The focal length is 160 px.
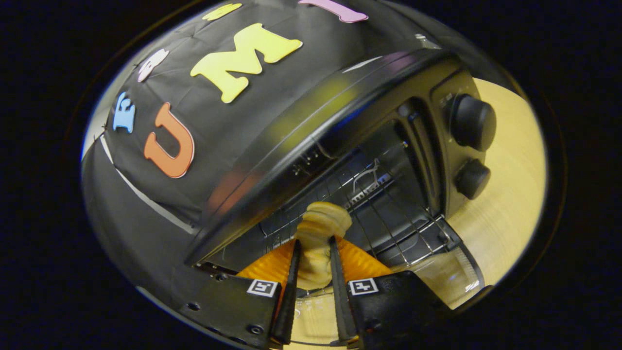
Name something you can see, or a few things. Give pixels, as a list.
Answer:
- wire rack [388, 204]
- black toaster oven [339, 112]
- light wooden tabletop [505, 194]

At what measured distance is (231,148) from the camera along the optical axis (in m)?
0.469

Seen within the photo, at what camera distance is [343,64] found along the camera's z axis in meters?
0.377

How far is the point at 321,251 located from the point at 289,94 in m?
0.481

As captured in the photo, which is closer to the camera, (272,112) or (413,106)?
(413,106)

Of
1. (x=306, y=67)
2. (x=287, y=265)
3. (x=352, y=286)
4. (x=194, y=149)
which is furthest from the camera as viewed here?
(x=194, y=149)

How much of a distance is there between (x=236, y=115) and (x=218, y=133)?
0.314 feet

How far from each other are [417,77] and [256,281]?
0.138m

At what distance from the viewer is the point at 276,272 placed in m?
0.081

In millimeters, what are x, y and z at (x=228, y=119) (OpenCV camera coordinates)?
(-288, -219, 427)

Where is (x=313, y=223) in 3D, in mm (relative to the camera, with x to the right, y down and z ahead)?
(-2, 48, 136)

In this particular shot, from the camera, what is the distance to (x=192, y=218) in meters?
0.570

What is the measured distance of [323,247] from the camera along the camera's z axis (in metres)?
0.120

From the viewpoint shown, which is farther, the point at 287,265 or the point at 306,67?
the point at 306,67

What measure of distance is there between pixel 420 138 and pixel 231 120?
0.528m

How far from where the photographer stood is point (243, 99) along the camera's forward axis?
1.331ft

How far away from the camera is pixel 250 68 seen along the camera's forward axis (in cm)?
35.6

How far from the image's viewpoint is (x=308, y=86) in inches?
16.17
